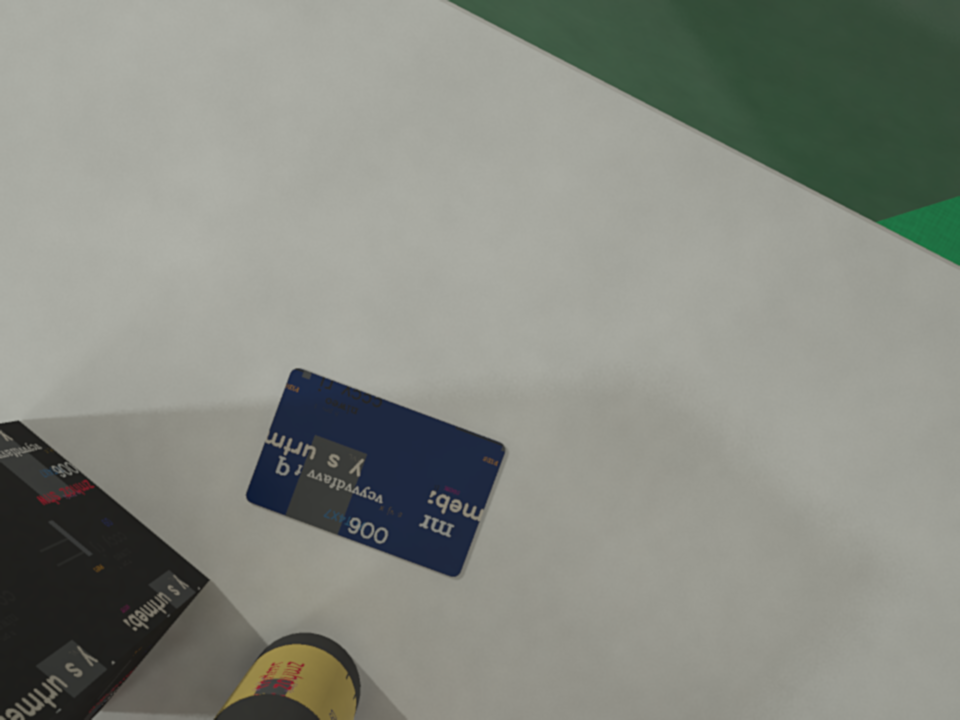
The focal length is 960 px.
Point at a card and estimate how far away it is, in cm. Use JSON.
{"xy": [375, 472], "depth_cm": 35.9}
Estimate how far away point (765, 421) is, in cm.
36.0
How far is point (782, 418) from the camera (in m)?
0.360
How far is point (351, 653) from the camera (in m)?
0.361
